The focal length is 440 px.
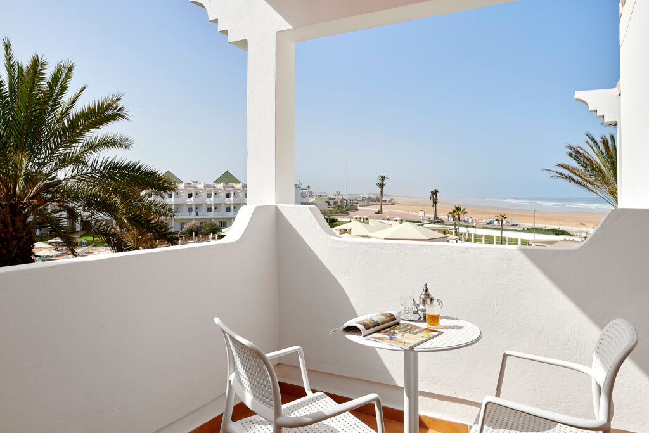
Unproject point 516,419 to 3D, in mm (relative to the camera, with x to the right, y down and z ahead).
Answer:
(719, 758, 1633)

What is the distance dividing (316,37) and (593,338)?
8.63 ft

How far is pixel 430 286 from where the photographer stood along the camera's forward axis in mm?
2541

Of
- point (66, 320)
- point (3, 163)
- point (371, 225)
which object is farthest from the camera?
point (371, 225)

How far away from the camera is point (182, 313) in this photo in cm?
226

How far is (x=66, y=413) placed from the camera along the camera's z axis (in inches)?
66.9

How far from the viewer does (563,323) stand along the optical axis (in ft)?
7.37

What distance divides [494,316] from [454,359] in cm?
33

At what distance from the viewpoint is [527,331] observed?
2.32m

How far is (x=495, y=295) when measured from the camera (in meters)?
2.39

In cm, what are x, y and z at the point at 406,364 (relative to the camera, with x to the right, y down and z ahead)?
(33, 60, 177)

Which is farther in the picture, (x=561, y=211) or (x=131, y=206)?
(x=561, y=211)

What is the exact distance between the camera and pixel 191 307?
2.31 metres

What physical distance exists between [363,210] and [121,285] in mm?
34823

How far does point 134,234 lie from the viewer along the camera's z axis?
22.1ft

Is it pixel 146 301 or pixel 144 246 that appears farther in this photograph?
pixel 144 246

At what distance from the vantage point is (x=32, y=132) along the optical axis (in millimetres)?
5418

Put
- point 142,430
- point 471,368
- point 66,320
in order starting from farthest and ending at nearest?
1. point 471,368
2. point 142,430
3. point 66,320

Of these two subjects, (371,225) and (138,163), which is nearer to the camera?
(138,163)

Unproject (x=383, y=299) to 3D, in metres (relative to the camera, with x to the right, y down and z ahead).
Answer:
(0.36, 0.51, 2.67)

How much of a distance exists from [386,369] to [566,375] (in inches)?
37.8

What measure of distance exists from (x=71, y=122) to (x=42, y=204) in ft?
3.77

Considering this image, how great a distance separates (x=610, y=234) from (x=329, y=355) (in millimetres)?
1732
